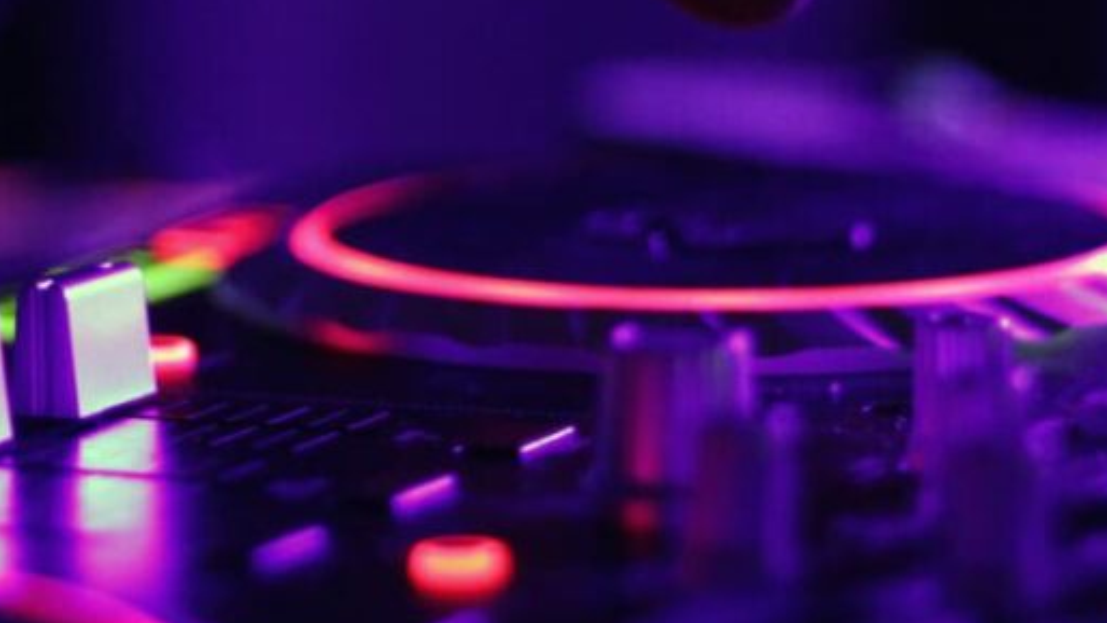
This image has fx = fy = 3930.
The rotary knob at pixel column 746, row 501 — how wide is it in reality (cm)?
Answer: 1.2
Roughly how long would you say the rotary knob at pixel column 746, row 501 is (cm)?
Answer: 2.0
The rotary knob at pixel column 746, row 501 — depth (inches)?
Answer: 17.3
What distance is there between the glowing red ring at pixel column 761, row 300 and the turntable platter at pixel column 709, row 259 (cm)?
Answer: 2.6
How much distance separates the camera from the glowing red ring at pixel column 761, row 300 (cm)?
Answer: 56.1
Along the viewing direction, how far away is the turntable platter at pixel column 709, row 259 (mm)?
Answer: 586
